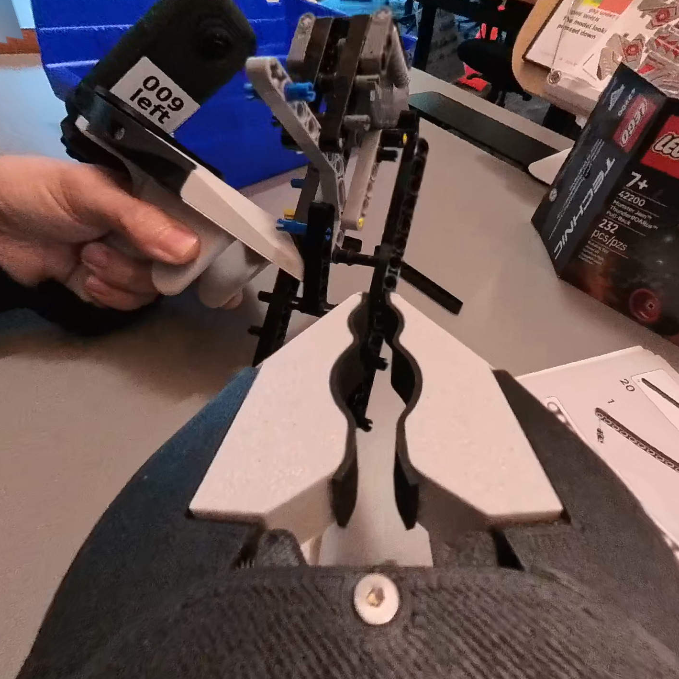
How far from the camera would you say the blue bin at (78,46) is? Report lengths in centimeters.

37.6 centimeters, roughly.

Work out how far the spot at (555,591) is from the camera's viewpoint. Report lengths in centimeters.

Its depth is about 4.9 centimeters.

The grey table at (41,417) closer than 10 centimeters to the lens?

no

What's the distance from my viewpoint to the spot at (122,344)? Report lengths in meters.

Around 0.239 meters.

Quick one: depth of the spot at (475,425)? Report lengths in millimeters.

77 millimeters or so.

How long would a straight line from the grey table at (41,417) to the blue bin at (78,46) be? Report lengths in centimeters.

Best guess: 36.5 centimeters.

